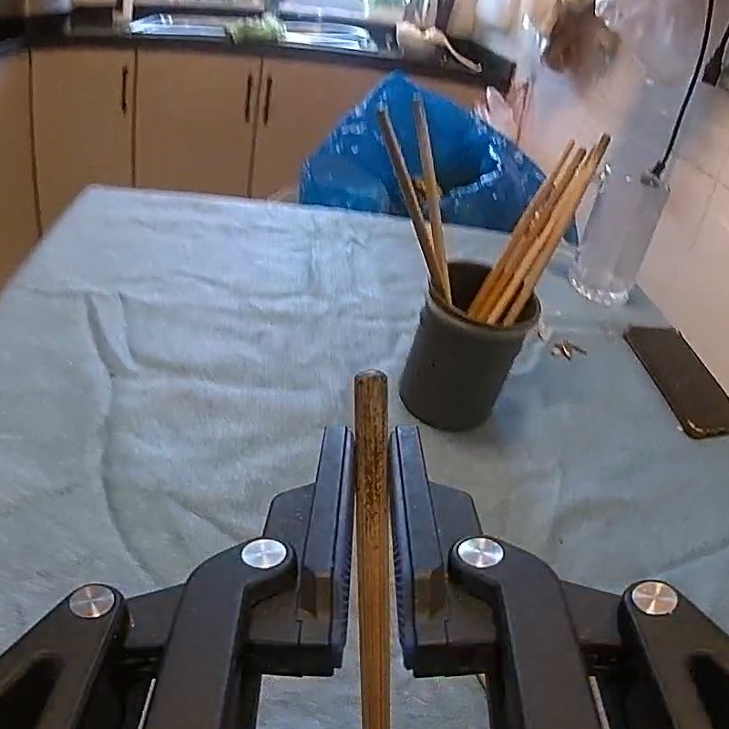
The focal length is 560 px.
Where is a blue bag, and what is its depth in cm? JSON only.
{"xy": [489, 181], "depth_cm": 77.6}
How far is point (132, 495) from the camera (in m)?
0.297
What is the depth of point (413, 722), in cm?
21.4
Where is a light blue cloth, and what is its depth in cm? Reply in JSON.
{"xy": [159, 371], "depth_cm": 39.2}
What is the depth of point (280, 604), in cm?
7.1
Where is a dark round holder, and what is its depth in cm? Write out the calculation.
Location: (458, 363)
Edge pixels: (418, 325), (509, 371)
Span in the image = sqrt((509 - 418)^2 + (371 - 325)^2) = 102 px
Physical span: about 7.0 cm
Distance from the camera = focal length * physical span / span in the image = 560 * 7.0 / 102 = 38.4 cm
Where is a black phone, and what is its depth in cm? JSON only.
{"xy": [692, 391], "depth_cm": 48.1}
